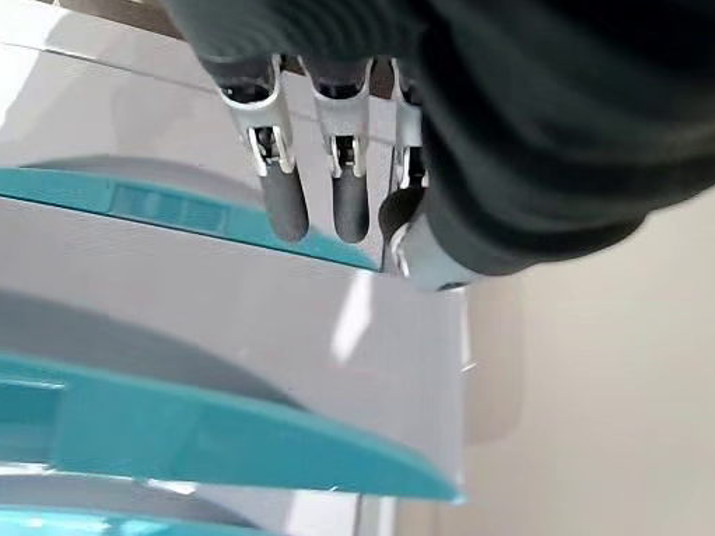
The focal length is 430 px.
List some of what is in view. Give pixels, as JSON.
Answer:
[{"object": "blue drawer fronts", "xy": [140, 426]}]

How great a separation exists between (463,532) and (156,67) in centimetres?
82.2

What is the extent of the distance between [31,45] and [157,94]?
0.522 ft

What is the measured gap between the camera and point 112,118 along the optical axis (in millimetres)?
509

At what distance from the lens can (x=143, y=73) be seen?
551 millimetres

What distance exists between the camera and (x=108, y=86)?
1.751ft

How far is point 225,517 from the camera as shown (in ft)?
1.043

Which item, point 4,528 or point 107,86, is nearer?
point 4,528

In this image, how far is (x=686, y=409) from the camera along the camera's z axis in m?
0.366

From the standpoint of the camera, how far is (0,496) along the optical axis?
300 mm

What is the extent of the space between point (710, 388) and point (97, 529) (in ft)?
1.614

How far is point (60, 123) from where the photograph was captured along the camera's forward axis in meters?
0.494

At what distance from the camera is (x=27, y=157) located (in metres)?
0.463

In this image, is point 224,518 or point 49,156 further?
point 49,156

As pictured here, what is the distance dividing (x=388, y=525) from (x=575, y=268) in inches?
16.22

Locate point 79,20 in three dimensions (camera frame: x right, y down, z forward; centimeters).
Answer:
(-34.1, -30.0, 58.3)

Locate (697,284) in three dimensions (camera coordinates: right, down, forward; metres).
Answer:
(0.311, 0.016, 0.392)

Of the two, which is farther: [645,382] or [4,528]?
[645,382]
